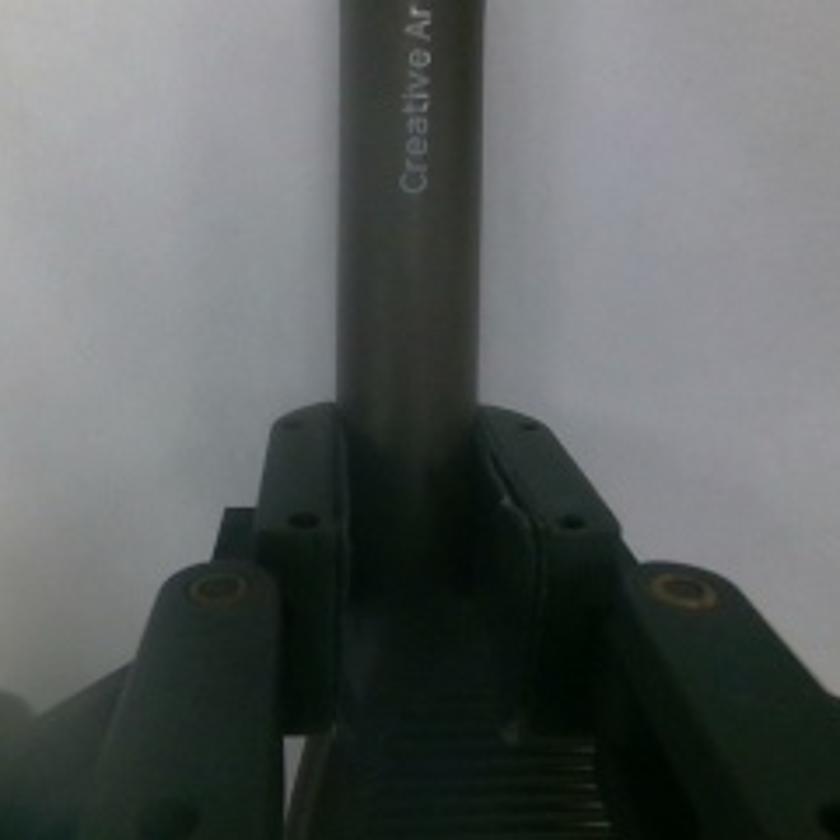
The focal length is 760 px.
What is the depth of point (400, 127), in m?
0.077
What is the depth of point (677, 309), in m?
0.108
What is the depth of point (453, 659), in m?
0.085
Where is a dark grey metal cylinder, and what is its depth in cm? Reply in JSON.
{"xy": [411, 40], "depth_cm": 7.6}
